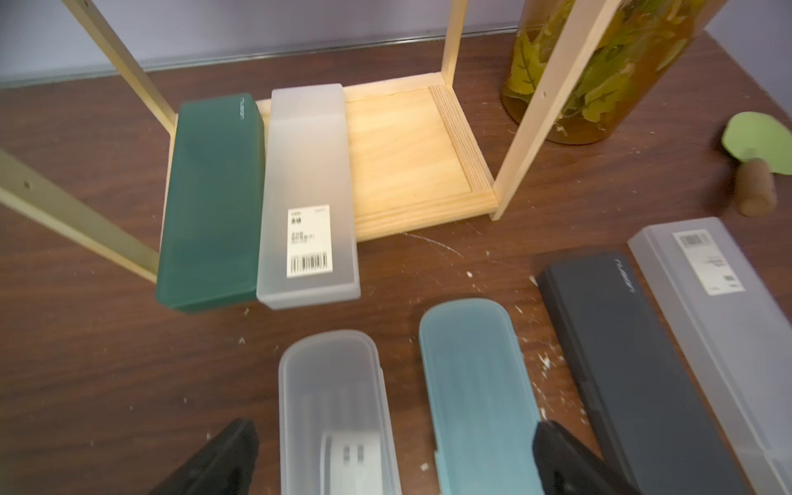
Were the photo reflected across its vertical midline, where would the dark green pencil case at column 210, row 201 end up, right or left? Right.
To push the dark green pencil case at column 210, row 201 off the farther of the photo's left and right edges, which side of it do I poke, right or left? Left.
